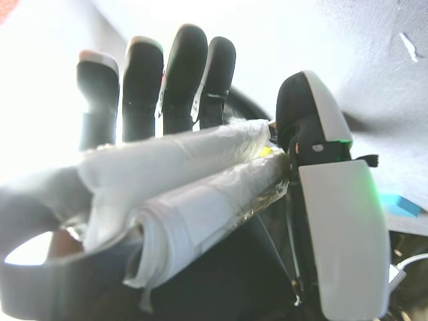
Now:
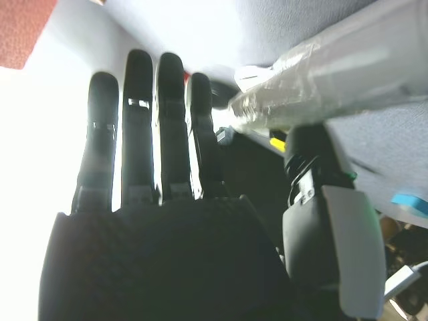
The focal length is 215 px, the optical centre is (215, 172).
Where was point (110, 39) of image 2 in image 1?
[93, 31]
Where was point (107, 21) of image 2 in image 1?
[91, 11]
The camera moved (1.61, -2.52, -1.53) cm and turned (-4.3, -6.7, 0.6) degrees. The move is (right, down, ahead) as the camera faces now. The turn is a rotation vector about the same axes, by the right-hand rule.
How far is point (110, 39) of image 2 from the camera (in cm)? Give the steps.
Match in image 1: (93, 31)
Lens distortion: too large to triangulate
Depth by eye ≈ 33.6 cm
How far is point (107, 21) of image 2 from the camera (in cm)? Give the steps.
Match in image 1: (91, 11)
Lens distortion: too large to triangulate
Depth by eye ≈ 31.1 cm
